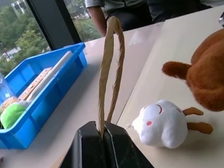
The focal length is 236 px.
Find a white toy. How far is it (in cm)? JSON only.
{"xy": [165, 122], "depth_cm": 29.1}
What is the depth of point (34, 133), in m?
0.485
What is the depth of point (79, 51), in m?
0.612
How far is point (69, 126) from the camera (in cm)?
45.8
